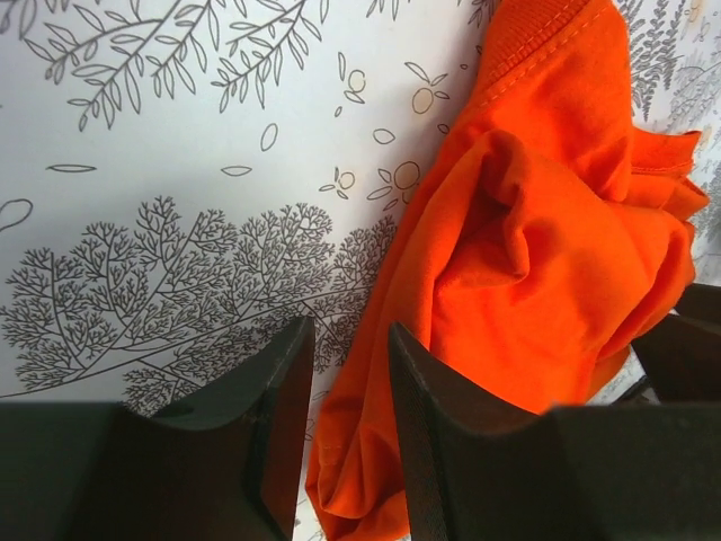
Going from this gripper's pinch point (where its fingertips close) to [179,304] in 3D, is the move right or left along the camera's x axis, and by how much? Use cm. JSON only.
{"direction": "left", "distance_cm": 4.6}

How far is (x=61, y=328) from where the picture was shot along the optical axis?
10.7 centimetres

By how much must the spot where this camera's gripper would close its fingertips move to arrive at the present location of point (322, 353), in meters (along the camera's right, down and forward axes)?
(-0.009, 0.011, 0.015)

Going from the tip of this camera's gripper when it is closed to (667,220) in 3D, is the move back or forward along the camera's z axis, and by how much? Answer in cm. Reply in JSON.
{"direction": "forward", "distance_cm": 5.2}

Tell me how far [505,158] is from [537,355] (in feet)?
0.294

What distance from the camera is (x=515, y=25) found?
0.450 feet

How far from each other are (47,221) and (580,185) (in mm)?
159

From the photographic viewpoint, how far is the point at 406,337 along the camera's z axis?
0.121 metres

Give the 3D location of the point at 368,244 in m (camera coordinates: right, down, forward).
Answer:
(0.006, -0.011, 0.153)

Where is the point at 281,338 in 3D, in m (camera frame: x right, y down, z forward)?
(-0.019, 0.017, 0.121)

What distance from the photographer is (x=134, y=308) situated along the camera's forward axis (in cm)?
11.5

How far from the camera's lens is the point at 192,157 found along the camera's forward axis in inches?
4.20

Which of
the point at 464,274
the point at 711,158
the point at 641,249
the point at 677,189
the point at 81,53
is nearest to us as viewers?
the point at 81,53

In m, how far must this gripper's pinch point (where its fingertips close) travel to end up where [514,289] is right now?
0.062

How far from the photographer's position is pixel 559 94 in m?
0.149

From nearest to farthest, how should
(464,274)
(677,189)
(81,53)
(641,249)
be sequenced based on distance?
(81,53)
(464,274)
(641,249)
(677,189)

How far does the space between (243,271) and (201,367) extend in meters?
0.034

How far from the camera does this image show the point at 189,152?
0.106 m

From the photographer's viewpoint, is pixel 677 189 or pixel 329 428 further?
pixel 677 189

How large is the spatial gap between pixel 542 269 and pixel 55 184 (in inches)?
5.78

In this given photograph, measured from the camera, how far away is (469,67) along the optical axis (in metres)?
0.144

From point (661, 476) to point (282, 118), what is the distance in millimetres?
109

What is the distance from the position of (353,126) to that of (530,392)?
0.456 ft

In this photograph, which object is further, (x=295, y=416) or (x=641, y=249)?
(x=641, y=249)

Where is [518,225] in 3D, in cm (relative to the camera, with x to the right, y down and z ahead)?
(5.3, -1.5, 14.0)

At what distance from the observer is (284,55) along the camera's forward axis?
10.9 centimetres

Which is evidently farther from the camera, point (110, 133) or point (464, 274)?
point (464, 274)
